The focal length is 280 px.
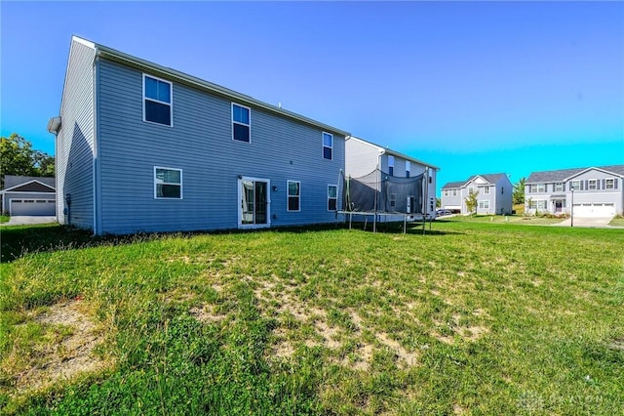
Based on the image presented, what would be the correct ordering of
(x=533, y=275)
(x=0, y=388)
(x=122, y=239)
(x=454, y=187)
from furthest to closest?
(x=454, y=187)
(x=122, y=239)
(x=533, y=275)
(x=0, y=388)

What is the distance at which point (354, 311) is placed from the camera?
3580mm

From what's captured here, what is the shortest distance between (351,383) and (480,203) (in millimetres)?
46460

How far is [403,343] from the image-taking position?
294 centimetres

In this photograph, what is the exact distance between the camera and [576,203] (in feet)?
115

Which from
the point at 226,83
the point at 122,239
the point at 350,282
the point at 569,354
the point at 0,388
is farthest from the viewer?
the point at 226,83

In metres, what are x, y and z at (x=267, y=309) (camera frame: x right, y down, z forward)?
(-0.54, 1.22, 3.43)

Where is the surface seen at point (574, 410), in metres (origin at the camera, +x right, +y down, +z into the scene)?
(1.97, 1.52, 2.12)

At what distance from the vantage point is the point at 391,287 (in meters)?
4.37

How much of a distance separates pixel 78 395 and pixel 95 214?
725cm

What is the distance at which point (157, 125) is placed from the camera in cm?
877

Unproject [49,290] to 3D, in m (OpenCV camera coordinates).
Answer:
(-3.21, 1.01, 3.46)

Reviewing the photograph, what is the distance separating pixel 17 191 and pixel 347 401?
3299cm

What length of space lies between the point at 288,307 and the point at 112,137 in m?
7.54

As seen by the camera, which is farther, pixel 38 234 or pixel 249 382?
pixel 38 234

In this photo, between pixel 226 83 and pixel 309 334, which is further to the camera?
pixel 226 83

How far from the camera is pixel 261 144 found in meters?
11.7

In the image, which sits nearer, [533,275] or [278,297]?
[278,297]

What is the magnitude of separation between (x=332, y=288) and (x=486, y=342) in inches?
75.9

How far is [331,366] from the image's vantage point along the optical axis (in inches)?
98.4

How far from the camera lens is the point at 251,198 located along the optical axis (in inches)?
451

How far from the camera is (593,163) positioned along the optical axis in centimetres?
3606

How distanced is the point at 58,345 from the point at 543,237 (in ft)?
42.9
